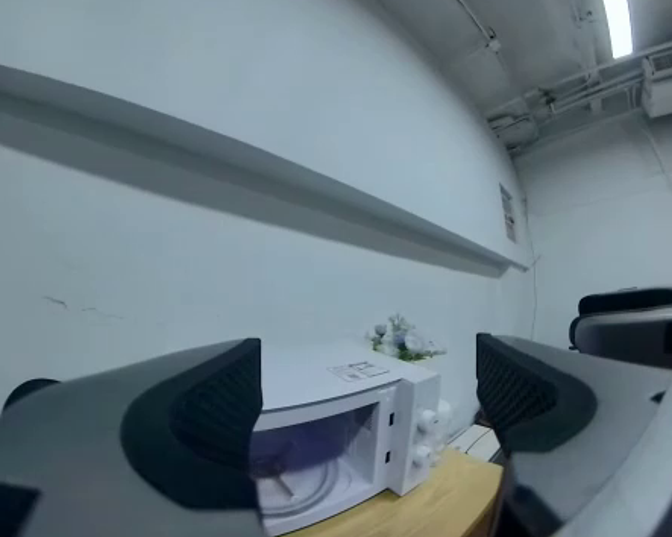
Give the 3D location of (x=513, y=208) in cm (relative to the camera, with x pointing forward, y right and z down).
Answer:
(198.6, 191.9, -59.8)

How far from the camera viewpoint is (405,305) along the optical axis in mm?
1091

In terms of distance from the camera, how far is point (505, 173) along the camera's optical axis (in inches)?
78.95

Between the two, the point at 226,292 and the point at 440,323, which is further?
the point at 440,323

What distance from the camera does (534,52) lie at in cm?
105.7

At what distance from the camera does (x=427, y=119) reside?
3.614 ft

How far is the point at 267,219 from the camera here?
0.746 meters

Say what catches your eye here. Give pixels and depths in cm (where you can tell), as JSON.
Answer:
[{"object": "microwave", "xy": [348, 428], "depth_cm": 41.0}, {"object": "plate", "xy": [285, 486]}]

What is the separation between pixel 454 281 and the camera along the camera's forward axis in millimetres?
1373

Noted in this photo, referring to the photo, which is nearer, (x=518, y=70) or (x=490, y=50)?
(x=490, y=50)

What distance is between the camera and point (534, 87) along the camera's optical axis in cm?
141.0

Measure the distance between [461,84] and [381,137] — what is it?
1.730 metres

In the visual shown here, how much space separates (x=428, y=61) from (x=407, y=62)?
17.46 inches

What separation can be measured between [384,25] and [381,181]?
4.180 feet

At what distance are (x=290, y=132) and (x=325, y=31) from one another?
661mm

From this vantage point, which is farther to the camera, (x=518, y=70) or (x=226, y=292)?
(x=518, y=70)

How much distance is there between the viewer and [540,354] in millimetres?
70

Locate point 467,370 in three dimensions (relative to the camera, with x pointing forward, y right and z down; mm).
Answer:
(1409, 887, 747)
